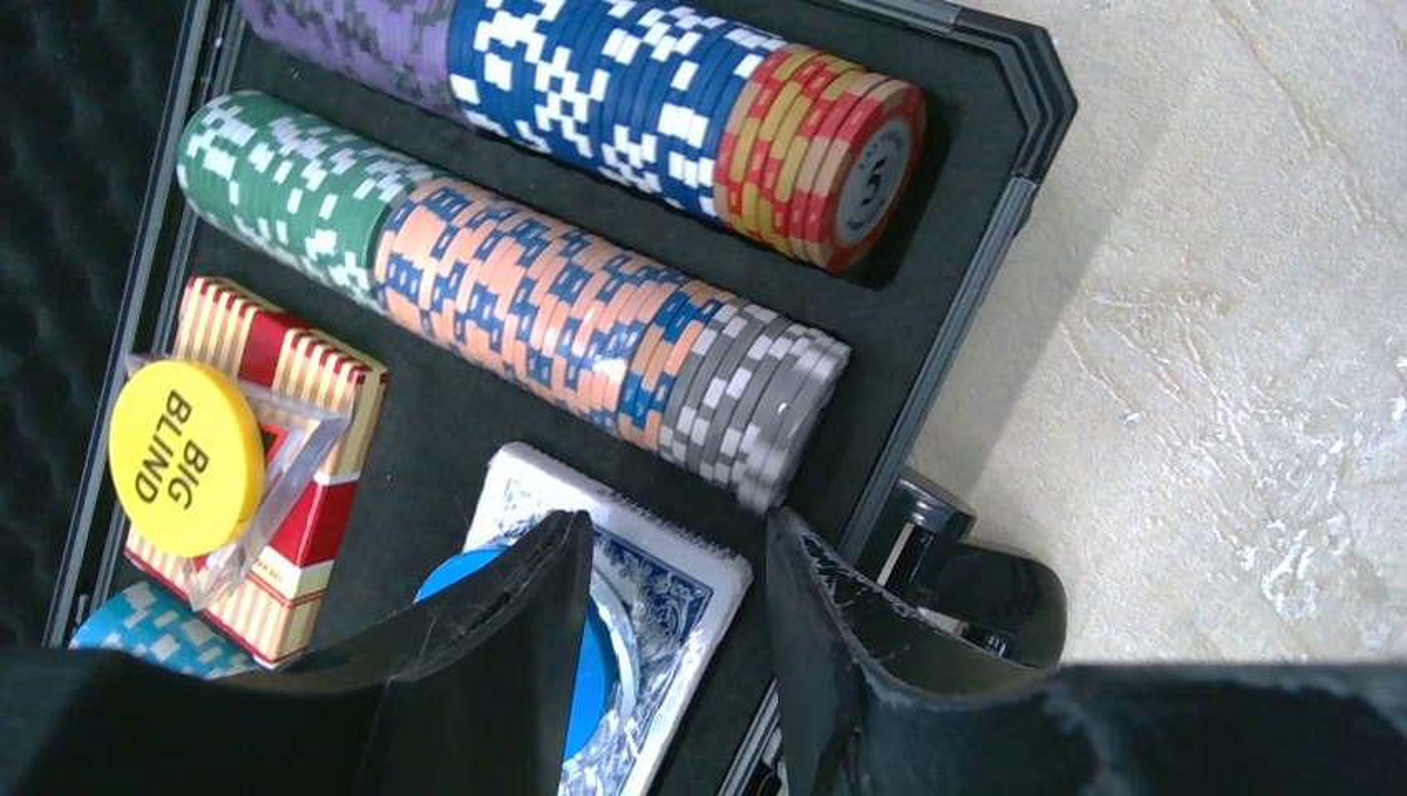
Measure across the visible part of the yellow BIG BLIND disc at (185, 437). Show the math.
Real span ≈ 4.9 cm
Opposite edges: (185, 362), (185, 556)
Span in pixels = 556 − 362 = 194 px
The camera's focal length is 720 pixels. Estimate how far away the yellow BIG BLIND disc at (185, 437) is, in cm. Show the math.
Distance from the camera = focal length × real span ÷ span in pixels = 720 × 4.9 ÷ 194 = 18.2 cm
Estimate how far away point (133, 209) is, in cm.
21.1
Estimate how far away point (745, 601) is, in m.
0.158
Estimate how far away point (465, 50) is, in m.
0.151
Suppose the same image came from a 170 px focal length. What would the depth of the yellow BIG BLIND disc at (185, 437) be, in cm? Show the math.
Distance from the camera = focal length × real span ÷ span in pixels = 170 × 4.9 ÷ 194 = 4.3 cm
